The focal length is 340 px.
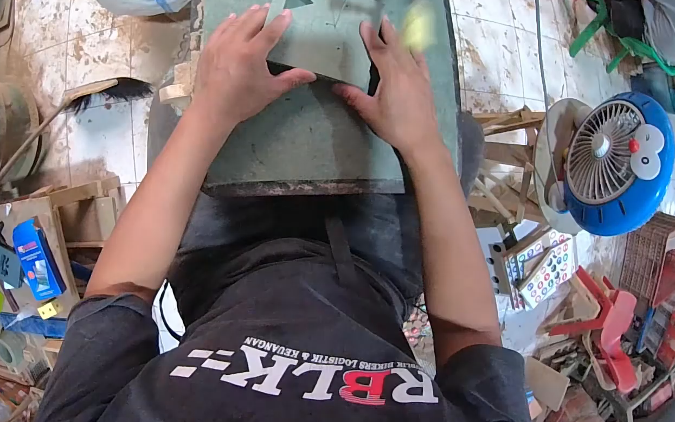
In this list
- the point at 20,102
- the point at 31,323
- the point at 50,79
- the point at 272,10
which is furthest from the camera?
the point at 50,79

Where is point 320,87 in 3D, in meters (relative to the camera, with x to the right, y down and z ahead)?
(-0.017, -0.155, 0.402)

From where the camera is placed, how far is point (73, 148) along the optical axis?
3.052 ft

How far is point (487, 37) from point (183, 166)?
4.154 ft

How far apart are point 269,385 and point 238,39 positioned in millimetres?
345

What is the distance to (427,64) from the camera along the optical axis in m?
0.41

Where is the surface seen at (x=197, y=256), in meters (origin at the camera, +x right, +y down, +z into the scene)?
(-0.204, 0.067, 0.459)

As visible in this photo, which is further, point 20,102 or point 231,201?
point 20,102

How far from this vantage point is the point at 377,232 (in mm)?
500

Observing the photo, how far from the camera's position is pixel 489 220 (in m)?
1.11

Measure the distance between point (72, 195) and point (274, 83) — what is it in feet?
2.53

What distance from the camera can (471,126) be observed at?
543 mm

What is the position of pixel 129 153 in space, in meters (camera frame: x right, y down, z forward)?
(-0.712, -0.205, 0.987)

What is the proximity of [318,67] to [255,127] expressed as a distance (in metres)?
0.11

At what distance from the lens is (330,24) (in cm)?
36.4

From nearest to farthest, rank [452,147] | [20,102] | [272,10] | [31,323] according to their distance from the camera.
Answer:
1. [272,10]
2. [452,147]
3. [31,323]
4. [20,102]

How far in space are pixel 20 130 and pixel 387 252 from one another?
124.8cm

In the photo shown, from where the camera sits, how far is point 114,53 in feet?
2.91

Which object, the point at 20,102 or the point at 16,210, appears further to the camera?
the point at 20,102

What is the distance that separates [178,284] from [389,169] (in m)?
0.35

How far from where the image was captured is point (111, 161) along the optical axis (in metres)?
0.97

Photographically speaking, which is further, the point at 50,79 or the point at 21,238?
the point at 50,79

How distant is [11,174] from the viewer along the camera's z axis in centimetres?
81.7
